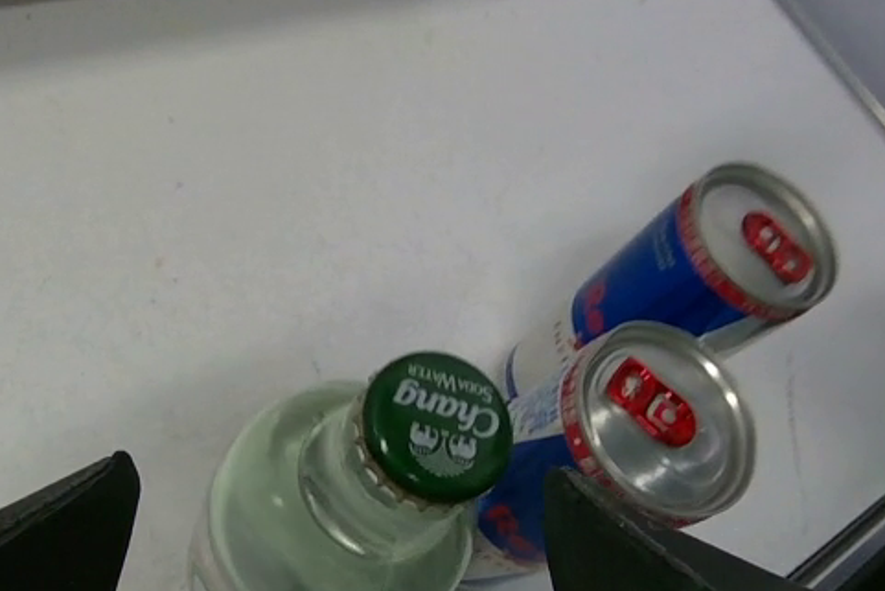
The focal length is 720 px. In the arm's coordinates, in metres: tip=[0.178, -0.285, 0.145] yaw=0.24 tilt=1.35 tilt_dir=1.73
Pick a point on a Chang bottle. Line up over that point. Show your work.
Chang bottle: at (330, 536)
Going straight down, the gripper lands at: (336, 478)
Gap right in the image: about -0.002 m
Gap up in the image: about -0.013 m
Image right, in the arm's axes = (cos(yaw), sin(yaw)) = (cos(0.24), sin(0.24)) = (0.971, 0.238)
Image up, in the arm's axes = (-sin(yaw), cos(yaw)) = (-0.238, 0.971)
Move = gap right * image right + gap up * image up = -0.002 * (0.971, 0.238) + (-0.013) * (-0.238, 0.971) = (0.001, -0.013) m
Goal = tip + move = (0.178, -0.285) + (0.001, -0.013) = (0.179, -0.298) m
Distance to move = sqrt(0.001^2 + (-0.013)^2) = 0.013 m
Lined up already (within 0.02 m)? 0.013 < 0.02, so yes
